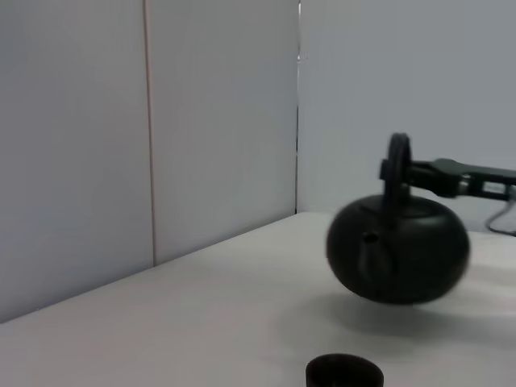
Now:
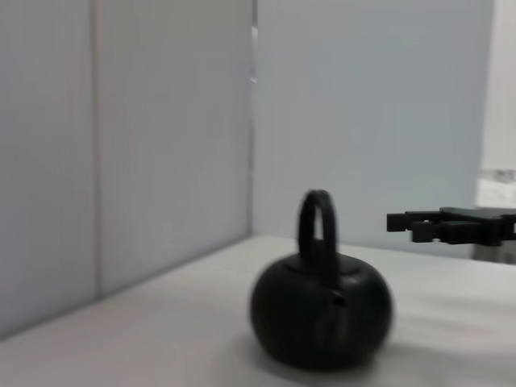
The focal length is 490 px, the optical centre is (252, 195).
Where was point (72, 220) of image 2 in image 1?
[130, 191]
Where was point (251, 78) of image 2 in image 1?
[297, 57]
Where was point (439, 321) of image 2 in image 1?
[484, 290]
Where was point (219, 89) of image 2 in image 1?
[265, 67]
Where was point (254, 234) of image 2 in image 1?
[300, 210]
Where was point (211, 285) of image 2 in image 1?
[258, 255]
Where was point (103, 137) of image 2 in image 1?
[156, 114]
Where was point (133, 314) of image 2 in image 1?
[186, 280]
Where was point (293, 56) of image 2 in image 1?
[339, 32]
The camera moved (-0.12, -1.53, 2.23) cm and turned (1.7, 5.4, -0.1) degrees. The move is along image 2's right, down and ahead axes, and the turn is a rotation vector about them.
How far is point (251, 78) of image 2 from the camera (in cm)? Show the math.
In image 1: (297, 57)
Lens distortion: small
Without the rotation = (297, 57) rotated by (-1.7, -5.4, 0.1) degrees = (251, 73)
Parallax in y = 73 - 78 = -5 px, too small to triangulate
Depth by eye ≈ 92.4 cm
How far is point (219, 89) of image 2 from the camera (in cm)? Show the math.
In image 1: (265, 67)
Lens distortion: small
Without the rotation = (265, 67) rotated by (-1.7, -5.4, 0.1) degrees = (219, 82)
Parallax in y = 82 - 89 = -7 px, too small to triangulate
Depth by eye ≈ 82.1 cm
